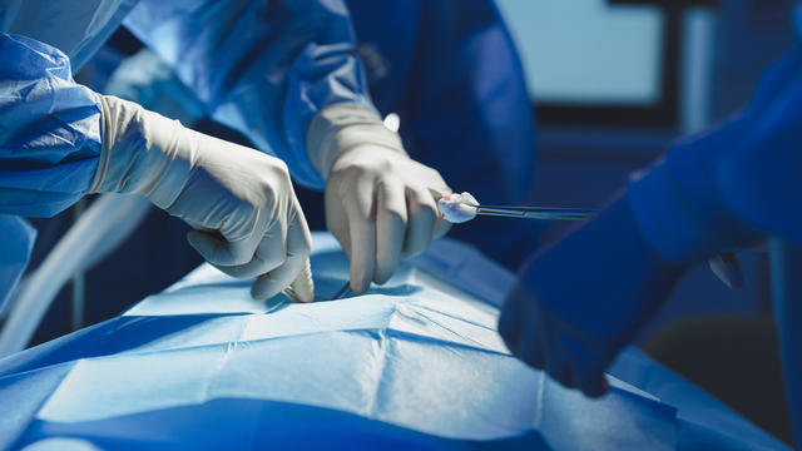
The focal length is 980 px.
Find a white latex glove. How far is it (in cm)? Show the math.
Location: (211, 194)
Edge pixels: (103, 117), (311, 279)
Apparent size = √((311 - 103)² + (279 - 117)²) = 264 px
Actual size ≈ 23.0 cm
Depth = focal length · actual size / apparent size = 980 · 23.0 / 264 = 85.4 cm
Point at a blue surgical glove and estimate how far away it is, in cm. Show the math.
Location: (587, 300)
Edge pixels: (531, 365), (642, 234)
Apparent size = √((642 - 531)² + (365 - 234)²) = 172 px
Actual size ≈ 11.8 cm
Depth = focal length · actual size / apparent size = 980 · 11.8 / 172 = 67.2 cm
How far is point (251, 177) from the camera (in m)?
0.858
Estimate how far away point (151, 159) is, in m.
0.825
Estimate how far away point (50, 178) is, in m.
0.778
